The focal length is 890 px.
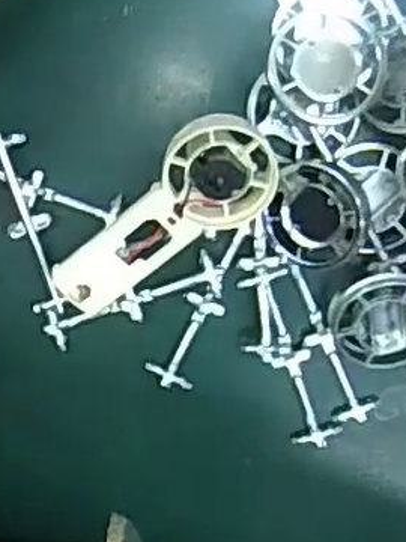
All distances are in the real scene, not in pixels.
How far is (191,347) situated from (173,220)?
5.5 cm

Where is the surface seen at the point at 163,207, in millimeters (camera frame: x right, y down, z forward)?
(-14, -23, 313)

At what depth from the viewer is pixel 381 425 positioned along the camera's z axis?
13.84 inches

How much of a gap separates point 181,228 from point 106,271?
0.033 metres

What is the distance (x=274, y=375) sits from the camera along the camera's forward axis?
347mm

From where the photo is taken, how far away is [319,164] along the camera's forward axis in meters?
0.316

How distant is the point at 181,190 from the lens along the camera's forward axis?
0.316m

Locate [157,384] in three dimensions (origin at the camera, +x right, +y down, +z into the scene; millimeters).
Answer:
(-18, 44, 345)

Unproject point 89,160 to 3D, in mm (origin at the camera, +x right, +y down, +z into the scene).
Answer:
(-43, -42, 336)

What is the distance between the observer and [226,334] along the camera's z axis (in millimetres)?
343

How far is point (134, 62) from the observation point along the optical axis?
33.0 centimetres

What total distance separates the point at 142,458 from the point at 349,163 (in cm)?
13.7

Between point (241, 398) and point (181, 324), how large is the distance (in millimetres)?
37

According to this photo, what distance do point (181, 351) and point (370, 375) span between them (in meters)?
0.072

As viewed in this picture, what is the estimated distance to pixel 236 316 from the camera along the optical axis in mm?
342

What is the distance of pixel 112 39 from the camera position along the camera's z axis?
32.8 centimetres

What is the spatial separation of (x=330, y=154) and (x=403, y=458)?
4.81 inches

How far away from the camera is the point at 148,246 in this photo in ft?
1.050
